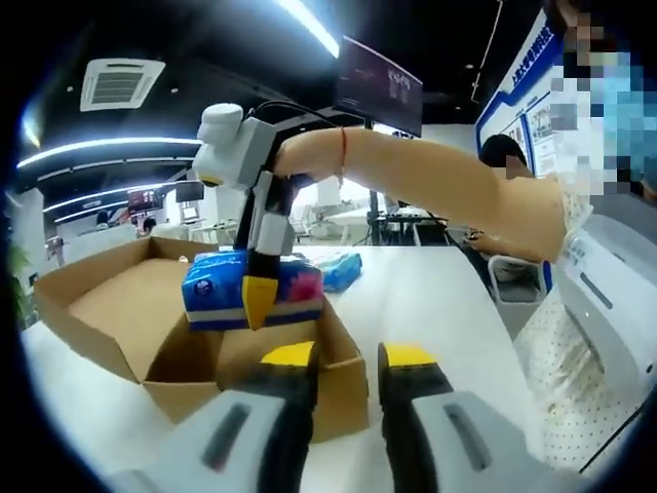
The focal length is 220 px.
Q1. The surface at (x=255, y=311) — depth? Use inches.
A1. 6 in from the camera.

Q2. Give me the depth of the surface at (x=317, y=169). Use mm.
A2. Depth: 192 mm.

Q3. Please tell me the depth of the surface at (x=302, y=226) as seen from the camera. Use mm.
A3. 4340 mm, roughly.

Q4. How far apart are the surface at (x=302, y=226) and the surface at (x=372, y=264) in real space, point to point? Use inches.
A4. I'd say 153 in.

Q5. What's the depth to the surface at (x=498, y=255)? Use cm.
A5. Looks like 78 cm.

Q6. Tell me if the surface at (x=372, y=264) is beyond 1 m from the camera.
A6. Nope

